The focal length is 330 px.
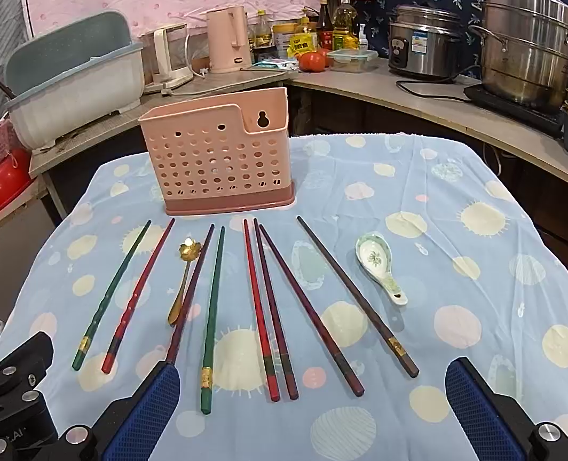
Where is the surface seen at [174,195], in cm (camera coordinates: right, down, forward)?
(-15.3, -5.1, 44.5)

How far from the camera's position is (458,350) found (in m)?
0.240

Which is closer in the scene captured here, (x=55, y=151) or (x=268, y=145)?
(x=268, y=145)

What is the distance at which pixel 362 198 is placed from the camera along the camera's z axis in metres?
0.436

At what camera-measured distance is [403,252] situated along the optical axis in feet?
1.132

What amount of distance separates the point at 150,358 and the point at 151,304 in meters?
0.068

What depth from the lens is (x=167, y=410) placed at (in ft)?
0.311

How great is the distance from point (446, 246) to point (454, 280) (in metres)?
0.052

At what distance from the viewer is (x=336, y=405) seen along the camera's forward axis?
22.2cm

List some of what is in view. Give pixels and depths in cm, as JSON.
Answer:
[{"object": "rice cooker", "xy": [424, 42], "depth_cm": 86.3}, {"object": "steel pot", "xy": [525, 42], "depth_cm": 53.8}, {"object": "gold flower spoon", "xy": [184, 277], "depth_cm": 35.5}, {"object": "pink perforated utensil holder", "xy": [218, 157], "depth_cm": 40.3}, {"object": "white ceramic spoon", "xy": [381, 267], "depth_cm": 33.2}]

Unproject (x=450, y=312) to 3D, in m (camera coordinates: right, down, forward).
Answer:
(0.155, 0.074, 0.274)

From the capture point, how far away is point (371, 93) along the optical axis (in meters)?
0.803

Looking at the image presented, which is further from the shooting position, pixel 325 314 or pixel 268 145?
pixel 268 145

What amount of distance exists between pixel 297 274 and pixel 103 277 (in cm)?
24.3

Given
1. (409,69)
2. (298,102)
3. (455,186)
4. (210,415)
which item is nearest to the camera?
(210,415)

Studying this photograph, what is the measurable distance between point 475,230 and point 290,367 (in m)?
0.278

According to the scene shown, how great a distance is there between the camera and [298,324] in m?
0.289

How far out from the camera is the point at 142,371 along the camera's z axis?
261 millimetres
